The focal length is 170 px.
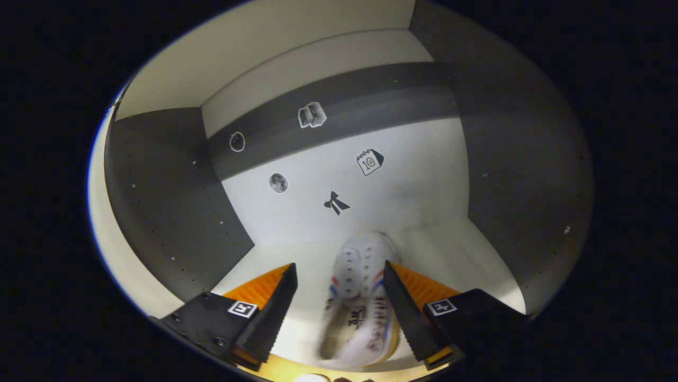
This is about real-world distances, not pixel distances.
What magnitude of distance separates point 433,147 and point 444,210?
12.9 centimetres

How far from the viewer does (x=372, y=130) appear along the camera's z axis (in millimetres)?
237

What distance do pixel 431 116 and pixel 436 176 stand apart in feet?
0.368

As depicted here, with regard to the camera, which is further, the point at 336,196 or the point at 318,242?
the point at 318,242

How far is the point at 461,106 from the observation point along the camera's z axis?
0.168 metres

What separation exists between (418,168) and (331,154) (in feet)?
0.470

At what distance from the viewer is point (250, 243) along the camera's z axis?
1.242 feet

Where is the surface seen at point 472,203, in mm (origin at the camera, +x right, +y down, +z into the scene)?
(233, 18, 227)

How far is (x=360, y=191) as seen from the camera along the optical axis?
281mm

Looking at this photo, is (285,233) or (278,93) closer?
(278,93)

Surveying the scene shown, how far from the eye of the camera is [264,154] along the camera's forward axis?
282 mm

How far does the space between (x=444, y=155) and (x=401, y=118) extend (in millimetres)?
96

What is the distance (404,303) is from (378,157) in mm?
226

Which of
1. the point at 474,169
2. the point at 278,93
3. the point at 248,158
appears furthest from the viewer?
the point at 248,158

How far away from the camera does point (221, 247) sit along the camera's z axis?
287mm

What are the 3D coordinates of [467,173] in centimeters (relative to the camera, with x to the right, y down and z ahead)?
(22.1, -4.1, 22.6)

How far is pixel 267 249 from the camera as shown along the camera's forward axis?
0.358 metres

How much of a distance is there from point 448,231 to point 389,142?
19.9cm

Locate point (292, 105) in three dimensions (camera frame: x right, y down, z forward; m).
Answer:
(-0.079, -0.169, 0.239)

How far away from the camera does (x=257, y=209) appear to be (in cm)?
33.6

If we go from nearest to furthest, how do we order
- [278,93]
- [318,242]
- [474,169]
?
[474,169] < [278,93] < [318,242]

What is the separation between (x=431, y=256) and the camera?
8.22 inches
